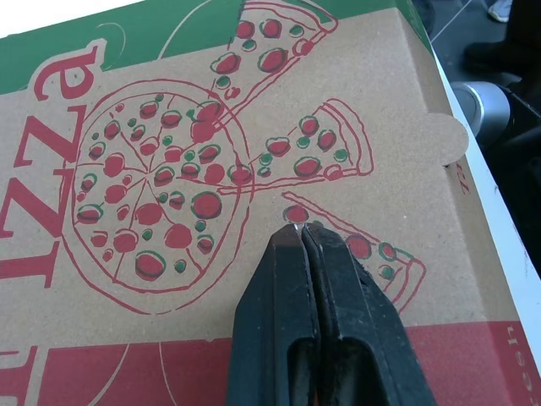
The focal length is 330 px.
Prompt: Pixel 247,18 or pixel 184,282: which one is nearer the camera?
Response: pixel 184,282

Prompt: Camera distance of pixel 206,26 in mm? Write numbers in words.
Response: one hundred fifty millimetres

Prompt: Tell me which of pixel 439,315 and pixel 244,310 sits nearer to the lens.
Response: pixel 244,310

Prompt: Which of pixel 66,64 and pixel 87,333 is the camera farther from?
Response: pixel 66,64

